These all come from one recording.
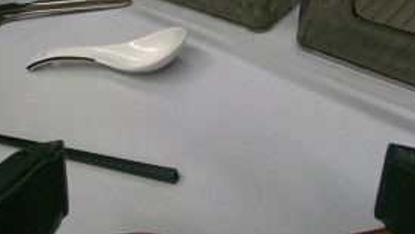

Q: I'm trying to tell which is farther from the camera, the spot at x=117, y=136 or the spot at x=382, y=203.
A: The spot at x=117, y=136.
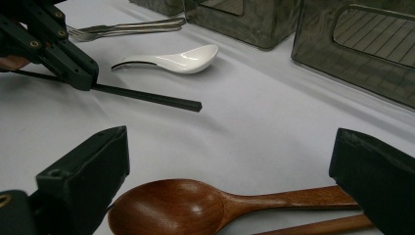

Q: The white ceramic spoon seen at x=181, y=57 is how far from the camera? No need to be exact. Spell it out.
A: Two hundred twenty-eight millimetres.
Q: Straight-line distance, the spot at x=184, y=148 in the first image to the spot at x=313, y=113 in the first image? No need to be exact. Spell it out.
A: Seventy-four millimetres.
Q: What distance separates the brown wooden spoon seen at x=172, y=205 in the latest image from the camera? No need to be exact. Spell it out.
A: One hundred twenty-five millimetres.
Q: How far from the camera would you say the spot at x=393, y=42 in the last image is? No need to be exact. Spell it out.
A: Two hundred nine millimetres.
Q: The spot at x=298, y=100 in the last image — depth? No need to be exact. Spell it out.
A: One hundred eighty-three millimetres.
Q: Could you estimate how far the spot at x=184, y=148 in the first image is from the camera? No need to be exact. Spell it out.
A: One hundred seventy-nine millimetres.
